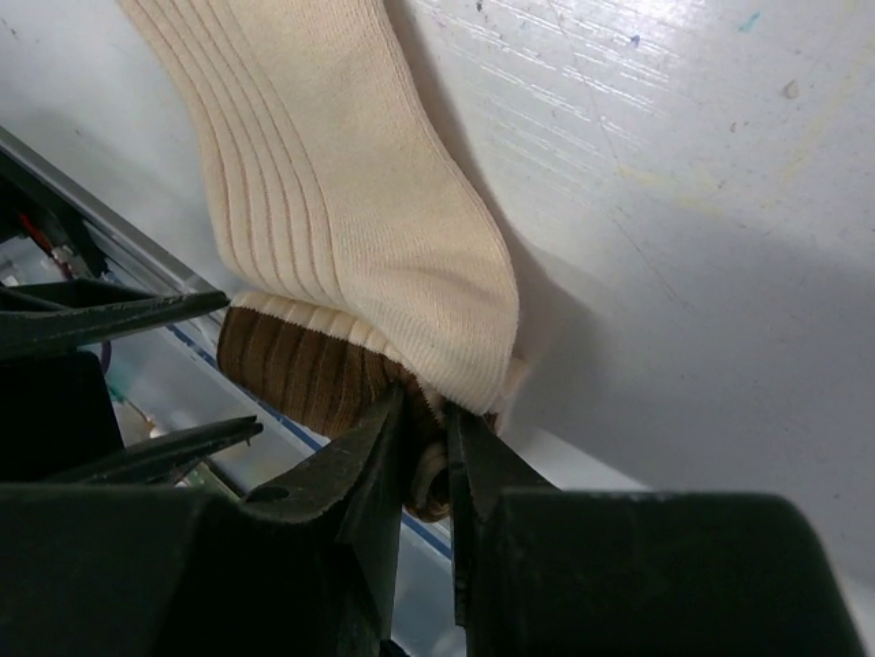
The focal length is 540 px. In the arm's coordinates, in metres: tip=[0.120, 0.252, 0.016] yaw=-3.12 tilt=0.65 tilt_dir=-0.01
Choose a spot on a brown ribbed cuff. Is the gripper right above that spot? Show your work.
Brown ribbed cuff: at (320, 379)
Spot straight below the gripper: (453, 366)
Offset right in the image ~ -0.024 m
Offset up in the image ~ 0.005 m, after correcting for the viewing angle (in raw pixels, the point is below the landing spot)
Image right, in the arm's axes = (cos(yaw), sin(yaw)) = (cos(-3.12), sin(-3.12)) = (-1.000, -0.022)
Image up, in the arm's axes = (-sin(yaw), cos(yaw)) = (0.022, -1.000)
Move = offset right * image right + offset up * image up = -0.024 * (-1.000, -0.022) + 0.005 * (0.022, -1.000) = (0.024, -0.004) m
New position = tip + move = (0.120, 0.252) + (0.024, -0.004) = (0.144, 0.248) m
Distance to move = sqrt(0.024**2 + (-0.004)**2) = 0.024 m
Lined up (within 0.02 m)? 0.024 >= 0.02, so no
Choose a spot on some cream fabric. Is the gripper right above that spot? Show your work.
Cream fabric: at (345, 211)
Spot straight below the gripper: (453, 366)
Offset right in the image ~ -0.025 m
Offset up in the image ~ 0.050 m
Image right, in the arm's axes = (cos(yaw), sin(yaw)) = (cos(-3.12), sin(-3.12)) = (-1.000, -0.022)
Image up, in the arm's axes = (-sin(yaw), cos(yaw)) = (0.022, -1.000)
Move = offset right * image right + offset up * image up = -0.025 * (-1.000, -0.022) + 0.050 * (0.022, -1.000) = (0.026, -0.049) m
New position = tip + move = (0.120, 0.252) + (0.026, -0.049) = (0.146, 0.203) m
Distance to move = sqrt(0.026**2 + (-0.049)**2) = 0.055 m
Lined up (within 0.02 m)? 0.055 >= 0.02, so no
